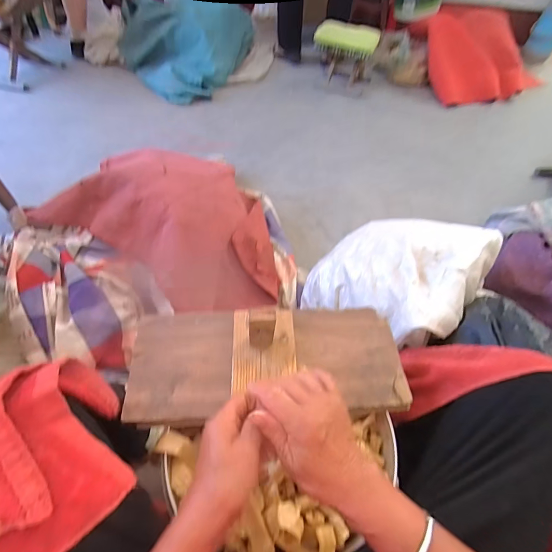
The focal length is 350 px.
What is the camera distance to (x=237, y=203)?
93.5cm

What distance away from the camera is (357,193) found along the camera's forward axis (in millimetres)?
1211

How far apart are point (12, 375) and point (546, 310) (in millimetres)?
965

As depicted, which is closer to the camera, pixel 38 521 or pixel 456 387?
pixel 38 521

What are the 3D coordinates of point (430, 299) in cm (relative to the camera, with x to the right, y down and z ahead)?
(28.8, 4.4, 64.5)

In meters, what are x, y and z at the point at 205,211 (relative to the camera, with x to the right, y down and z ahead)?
(-0.170, -0.154, 0.831)

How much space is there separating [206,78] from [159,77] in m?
0.21

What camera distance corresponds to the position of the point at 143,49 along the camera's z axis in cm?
163.3

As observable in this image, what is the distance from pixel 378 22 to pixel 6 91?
184.4 centimetres

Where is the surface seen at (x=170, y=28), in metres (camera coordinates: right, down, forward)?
(-0.471, -1.112, 1.552)

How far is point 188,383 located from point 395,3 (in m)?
2.16

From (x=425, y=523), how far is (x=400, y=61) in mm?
1905

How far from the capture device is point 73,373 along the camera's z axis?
393 millimetres

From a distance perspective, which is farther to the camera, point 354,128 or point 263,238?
point 354,128

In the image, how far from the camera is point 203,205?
2.760 feet

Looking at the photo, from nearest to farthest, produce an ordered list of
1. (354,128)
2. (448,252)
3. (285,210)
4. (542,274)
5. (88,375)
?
(88,375) < (448,252) < (542,274) < (285,210) < (354,128)

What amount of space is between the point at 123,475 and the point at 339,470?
218 mm

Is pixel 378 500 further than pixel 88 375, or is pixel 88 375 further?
pixel 88 375

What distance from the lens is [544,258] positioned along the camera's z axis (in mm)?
819

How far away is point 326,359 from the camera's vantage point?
50.4 centimetres

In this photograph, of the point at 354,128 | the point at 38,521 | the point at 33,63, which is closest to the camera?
the point at 38,521

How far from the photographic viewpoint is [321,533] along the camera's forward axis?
1.343ft

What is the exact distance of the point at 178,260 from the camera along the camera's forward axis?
781 mm
